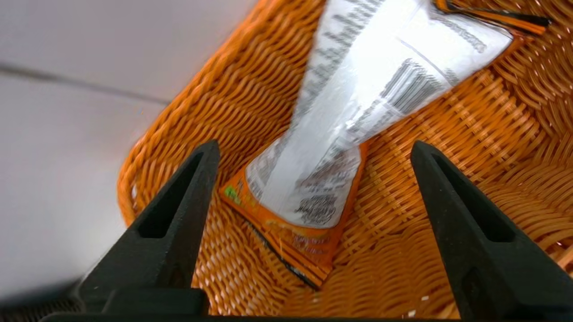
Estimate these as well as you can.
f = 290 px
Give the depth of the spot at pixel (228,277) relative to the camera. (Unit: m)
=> 0.232 m
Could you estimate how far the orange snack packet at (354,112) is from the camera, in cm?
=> 14.0 cm
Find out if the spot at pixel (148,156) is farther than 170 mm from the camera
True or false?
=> true
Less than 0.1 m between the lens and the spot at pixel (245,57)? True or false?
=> false
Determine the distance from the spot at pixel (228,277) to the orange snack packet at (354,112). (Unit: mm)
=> 168 mm
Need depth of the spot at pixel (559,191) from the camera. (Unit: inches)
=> 5.5 in
